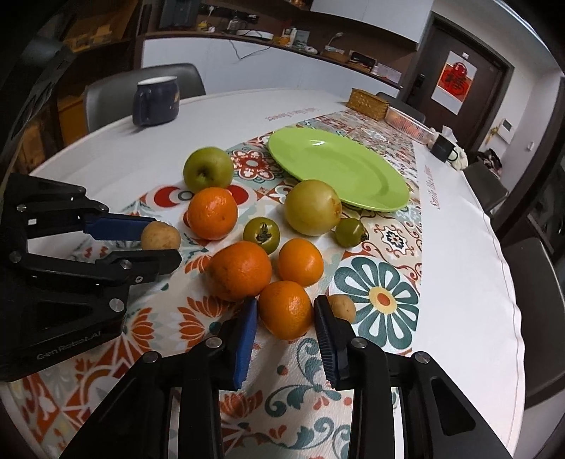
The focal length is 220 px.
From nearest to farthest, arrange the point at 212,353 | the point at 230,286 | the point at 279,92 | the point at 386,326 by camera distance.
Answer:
1. the point at 212,353
2. the point at 230,286
3. the point at 386,326
4. the point at 279,92

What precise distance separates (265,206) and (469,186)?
855mm

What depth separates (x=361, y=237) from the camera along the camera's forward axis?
187mm

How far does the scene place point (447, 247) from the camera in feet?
0.841

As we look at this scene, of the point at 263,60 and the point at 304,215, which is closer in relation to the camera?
the point at 304,215

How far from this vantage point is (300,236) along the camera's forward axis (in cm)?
19.7

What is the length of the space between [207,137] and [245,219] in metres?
0.189

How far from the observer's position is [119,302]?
0.069m

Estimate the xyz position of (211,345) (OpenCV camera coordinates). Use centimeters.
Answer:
(-2.8, 3.9, 7.3)

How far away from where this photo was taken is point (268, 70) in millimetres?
1200

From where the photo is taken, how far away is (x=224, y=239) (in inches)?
6.87

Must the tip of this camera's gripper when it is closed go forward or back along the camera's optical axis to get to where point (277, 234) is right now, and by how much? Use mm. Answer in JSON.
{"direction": "forward", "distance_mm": 32}

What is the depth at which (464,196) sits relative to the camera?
0.468m

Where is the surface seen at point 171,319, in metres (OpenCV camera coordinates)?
(-0.075, 0.049, 0.122)

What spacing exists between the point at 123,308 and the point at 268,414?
9.7 cm

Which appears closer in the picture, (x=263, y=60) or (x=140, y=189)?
(x=140, y=189)

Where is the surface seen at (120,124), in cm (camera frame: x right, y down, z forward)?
(-32.8, -23.5, 29.1)

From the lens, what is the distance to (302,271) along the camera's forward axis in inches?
5.60

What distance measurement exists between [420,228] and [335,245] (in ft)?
0.520

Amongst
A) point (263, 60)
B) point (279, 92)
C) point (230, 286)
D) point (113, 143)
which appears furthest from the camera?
point (263, 60)

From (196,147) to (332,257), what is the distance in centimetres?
23.3

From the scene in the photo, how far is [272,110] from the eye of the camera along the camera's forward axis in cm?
46.1

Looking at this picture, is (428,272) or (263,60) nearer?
(428,272)

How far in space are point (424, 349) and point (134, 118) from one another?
0.487 m

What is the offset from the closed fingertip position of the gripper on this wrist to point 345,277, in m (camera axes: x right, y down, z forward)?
(0.050, -0.007, 0.048)

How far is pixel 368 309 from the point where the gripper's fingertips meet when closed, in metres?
0.075

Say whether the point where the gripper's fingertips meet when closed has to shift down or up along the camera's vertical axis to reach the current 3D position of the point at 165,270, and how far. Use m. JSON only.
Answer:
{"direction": "up", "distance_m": 0.019}
